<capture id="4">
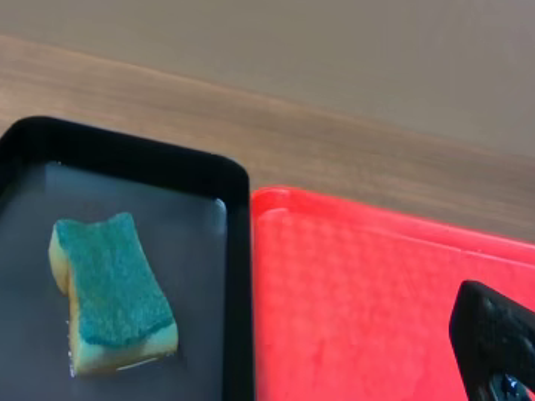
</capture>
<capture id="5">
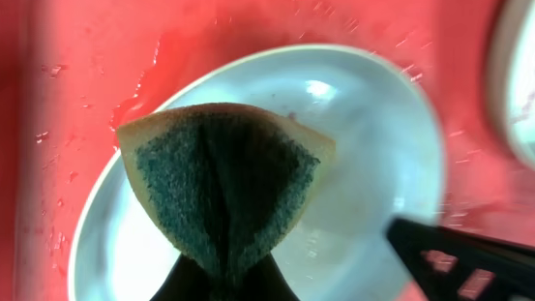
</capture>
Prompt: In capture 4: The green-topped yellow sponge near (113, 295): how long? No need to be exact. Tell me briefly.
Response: 9 cm, roughly.

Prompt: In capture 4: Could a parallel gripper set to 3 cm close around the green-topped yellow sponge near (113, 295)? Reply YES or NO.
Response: NO

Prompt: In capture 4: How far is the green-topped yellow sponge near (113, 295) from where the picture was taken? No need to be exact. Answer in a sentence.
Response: I'd estimate 27 cm.

